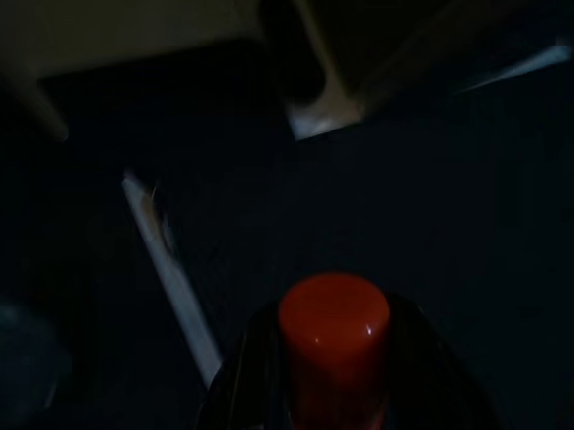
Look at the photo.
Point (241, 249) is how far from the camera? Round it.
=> 0.71 m.
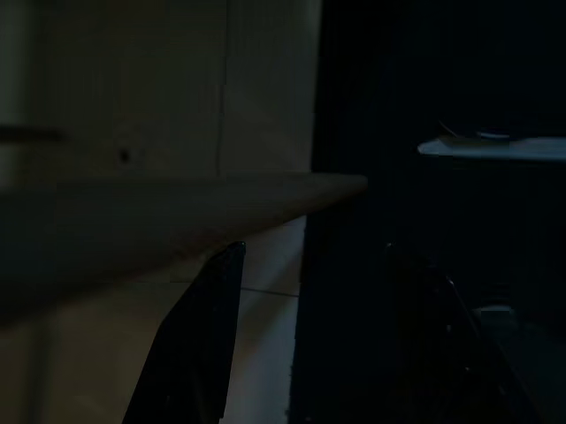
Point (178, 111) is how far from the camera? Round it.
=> 0.77 m.
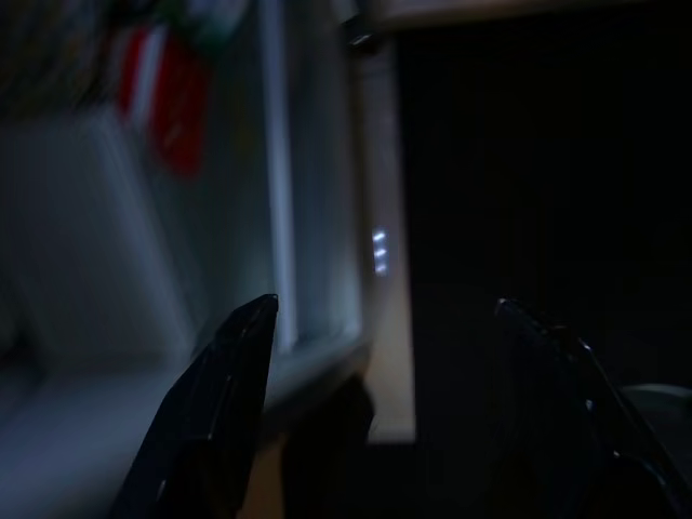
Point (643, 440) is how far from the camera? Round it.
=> 0.07 m.
